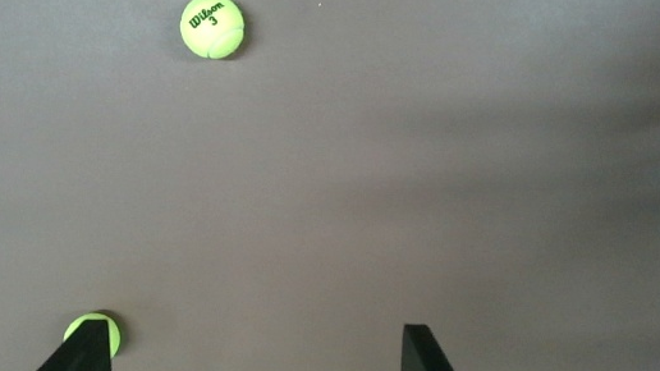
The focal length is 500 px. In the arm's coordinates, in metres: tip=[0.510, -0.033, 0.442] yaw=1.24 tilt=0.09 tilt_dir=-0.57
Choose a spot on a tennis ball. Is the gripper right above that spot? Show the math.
Tennis ball: at (211, 24)
Where the gripper would land: (287, 151)
Error right in the image ≈ -0.074 m
Error up in the image ≈ 0.145 m
Image right, in the arm's axes = (cos(yaw), sin(yaw)) = (cos(1.24), sin(1.24)) = (0.325, 0.946)
Image up, in the arm's axes = (-sin(yaw), cos(yaw)) = (-0.946, 0.325)
Move = error right * image right + error up * image up = -0.074 * (0.325, 0.946) + 0.145 * (-0.946, 0.325) = (-0.161, -0.023) m
New position = tip + move = (0.510, -0.033) + (-0.161, -0.023) = (0.349, -0.056) m
Length of the move = sqrt((-0.161)^2 + (-0.023)^2) = 0.163 m
Lined up (within 0.02 m)? 0.163 >= 0.02, so no
